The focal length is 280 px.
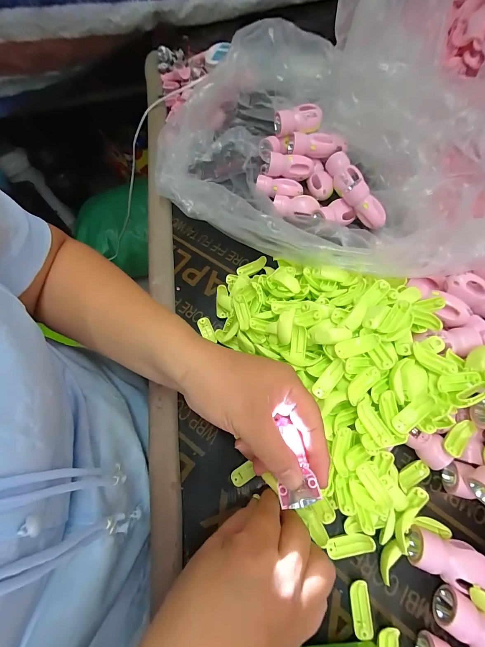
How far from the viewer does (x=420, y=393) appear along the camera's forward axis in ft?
0.831

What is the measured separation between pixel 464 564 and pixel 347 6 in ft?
2.234

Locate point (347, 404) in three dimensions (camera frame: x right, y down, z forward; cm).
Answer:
(10.4, 8.0, 28.1)

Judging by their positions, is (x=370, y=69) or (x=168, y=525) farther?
(x=370, y=69)

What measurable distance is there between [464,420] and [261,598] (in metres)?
0.238

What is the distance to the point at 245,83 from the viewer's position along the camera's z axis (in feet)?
1.343

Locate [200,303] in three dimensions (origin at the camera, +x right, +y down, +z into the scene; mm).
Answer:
(-54, -25, 369)

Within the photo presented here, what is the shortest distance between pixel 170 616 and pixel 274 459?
0.377 feet

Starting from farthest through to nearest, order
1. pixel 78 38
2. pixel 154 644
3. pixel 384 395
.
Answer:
pixel 78 38, pixel 384 395, pixel 154 644

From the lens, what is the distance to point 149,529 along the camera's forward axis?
28.8 cm

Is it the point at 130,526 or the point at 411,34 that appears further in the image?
the point at 411,34

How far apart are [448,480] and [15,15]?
0.995 meters

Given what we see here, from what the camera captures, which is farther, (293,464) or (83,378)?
(83,378)

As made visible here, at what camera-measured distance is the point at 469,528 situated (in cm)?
26.7

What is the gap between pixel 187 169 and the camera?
404 millimetres

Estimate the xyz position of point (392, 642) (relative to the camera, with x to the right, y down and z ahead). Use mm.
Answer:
(120, 256, 227)

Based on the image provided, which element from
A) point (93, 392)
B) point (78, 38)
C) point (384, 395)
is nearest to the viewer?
point (384, 395)

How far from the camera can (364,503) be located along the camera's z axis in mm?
258

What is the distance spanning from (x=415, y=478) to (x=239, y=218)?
331 millimetres

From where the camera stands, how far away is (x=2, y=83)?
642 millimetres

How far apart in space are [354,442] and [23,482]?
256 mm

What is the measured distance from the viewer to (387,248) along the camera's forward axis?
0.314 meters

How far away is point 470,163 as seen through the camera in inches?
12.56
